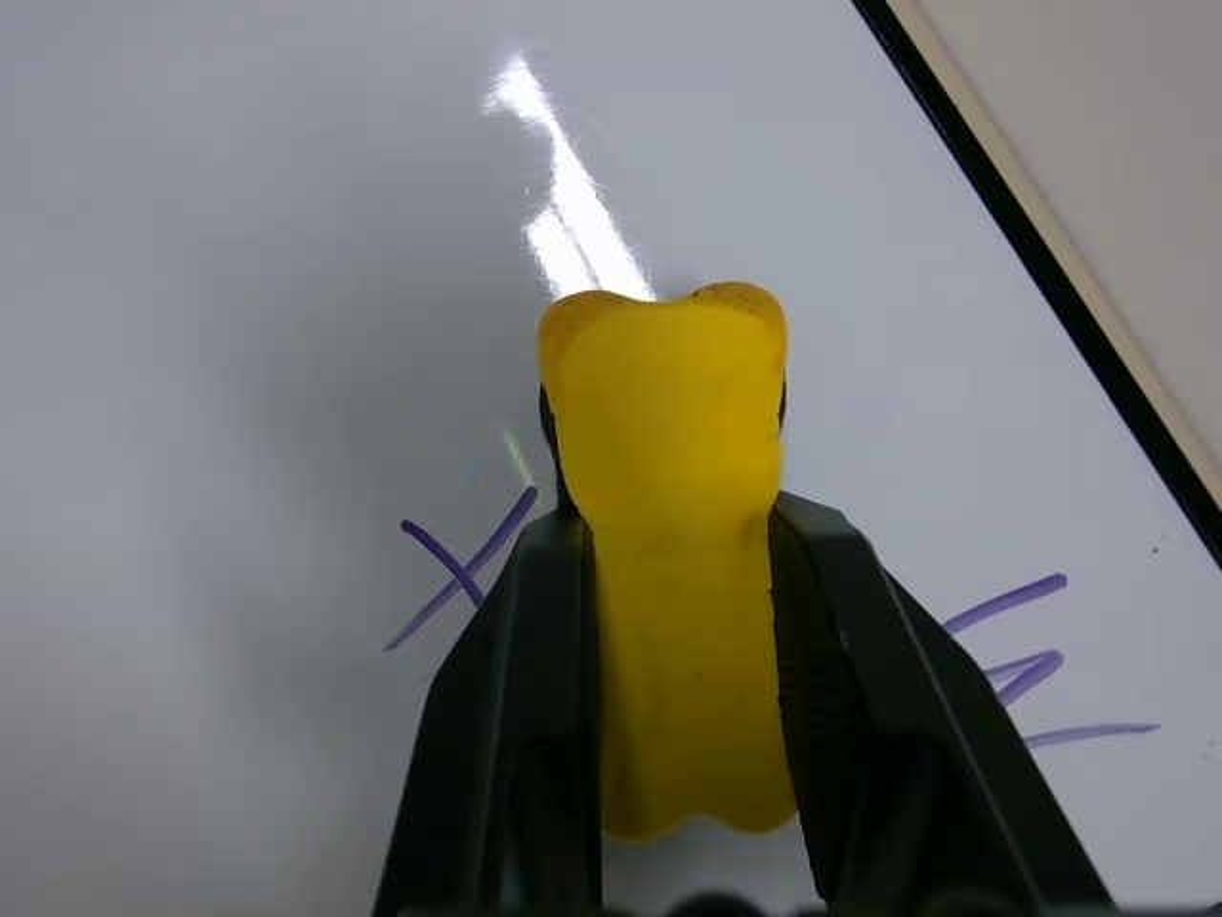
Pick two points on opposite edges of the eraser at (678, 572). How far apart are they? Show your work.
Physical size ≈ 6.1 cm
Edges: (660, 301), (695, 815)
Apparent size = sqrt((695 - 660)^2 + (815 - 301)^2) = 515 px
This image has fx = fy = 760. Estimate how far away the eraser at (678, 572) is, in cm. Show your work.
Distance = focal length * physical size / apparent size = 760 * 6.1 / 515 = 9.0 cm
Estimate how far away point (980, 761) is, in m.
0.062
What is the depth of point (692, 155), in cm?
12.7
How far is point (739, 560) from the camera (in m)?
0.089
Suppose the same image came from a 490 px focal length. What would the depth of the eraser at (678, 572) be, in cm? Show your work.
Distance = focal length * physical size / apparent size = 490 * 6.1 / 515 = 5.8 cm
